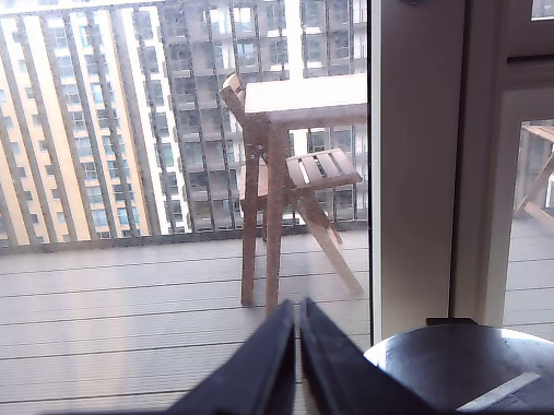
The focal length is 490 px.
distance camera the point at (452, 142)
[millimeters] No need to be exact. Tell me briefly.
Depth: 639 millimetres.
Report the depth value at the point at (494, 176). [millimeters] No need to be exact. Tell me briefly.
I'd say 652 millimetres.
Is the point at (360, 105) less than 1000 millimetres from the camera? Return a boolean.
True
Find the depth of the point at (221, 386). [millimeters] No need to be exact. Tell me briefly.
87 millimetres or so.
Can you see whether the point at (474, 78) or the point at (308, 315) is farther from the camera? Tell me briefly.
The point at (474, 78) is further away.
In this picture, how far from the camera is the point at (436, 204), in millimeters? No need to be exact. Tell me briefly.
It's roughly 670 millimetres from the lens.
